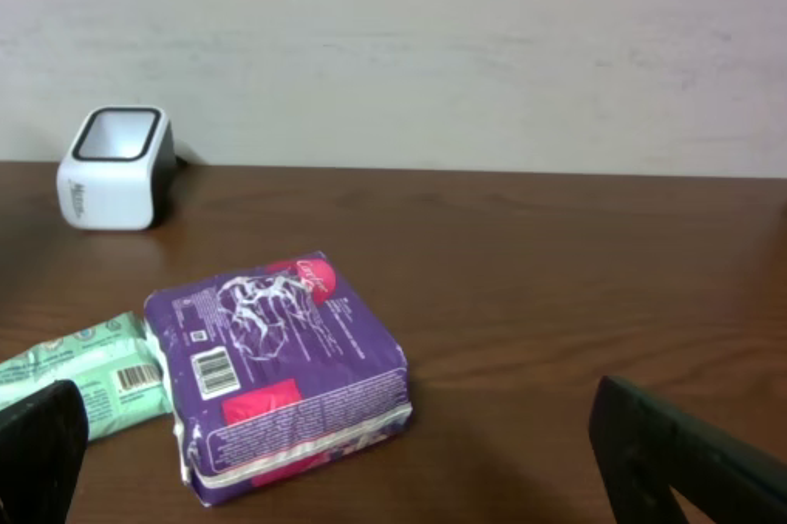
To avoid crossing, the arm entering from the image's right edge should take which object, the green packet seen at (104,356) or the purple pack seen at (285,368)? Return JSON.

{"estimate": "the purple pack"}

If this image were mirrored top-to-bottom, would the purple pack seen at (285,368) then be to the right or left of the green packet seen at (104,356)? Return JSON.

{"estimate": "right"}

